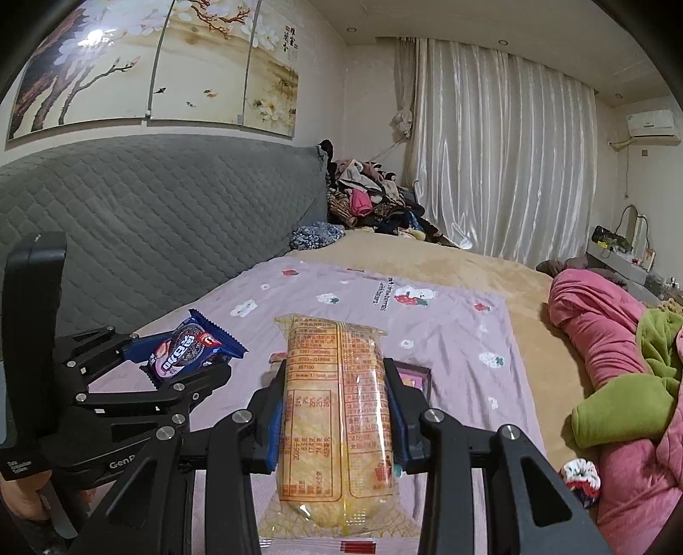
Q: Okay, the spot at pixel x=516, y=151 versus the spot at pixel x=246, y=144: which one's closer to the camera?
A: spot at pixel x=246, y=144
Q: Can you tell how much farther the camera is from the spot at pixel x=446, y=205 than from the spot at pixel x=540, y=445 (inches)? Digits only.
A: 77.2
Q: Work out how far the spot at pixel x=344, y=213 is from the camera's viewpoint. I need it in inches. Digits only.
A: 71.8
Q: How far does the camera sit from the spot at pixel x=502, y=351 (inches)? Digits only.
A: 24.5
